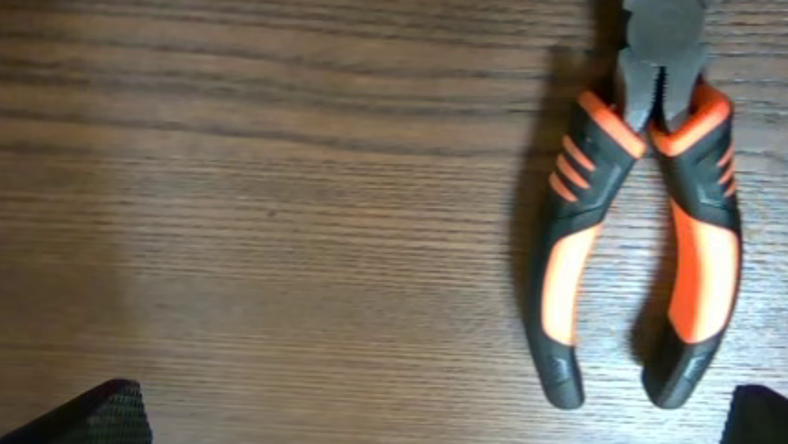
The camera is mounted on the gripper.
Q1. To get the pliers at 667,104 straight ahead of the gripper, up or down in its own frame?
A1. up

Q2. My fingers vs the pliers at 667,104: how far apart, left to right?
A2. 51 millimetres right

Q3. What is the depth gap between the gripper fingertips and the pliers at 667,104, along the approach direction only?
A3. about 56 millimetres

